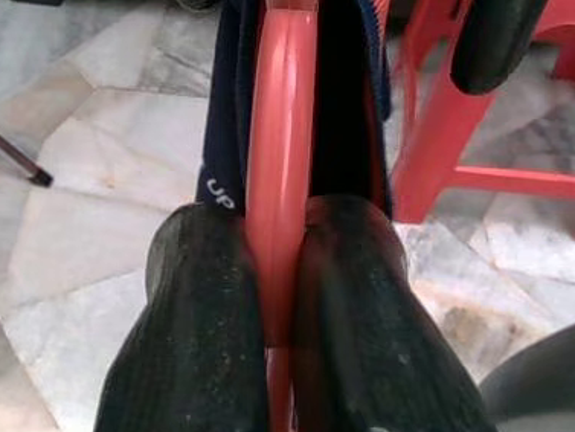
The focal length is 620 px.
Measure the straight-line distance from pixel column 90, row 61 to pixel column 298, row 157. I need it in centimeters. around 116.2 cm
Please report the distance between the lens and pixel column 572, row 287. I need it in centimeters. around 94.9 cm
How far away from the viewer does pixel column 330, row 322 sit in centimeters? around 6.9 cm
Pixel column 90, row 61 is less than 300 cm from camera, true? yes
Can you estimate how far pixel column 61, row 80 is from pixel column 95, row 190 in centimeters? around 27.0 cm
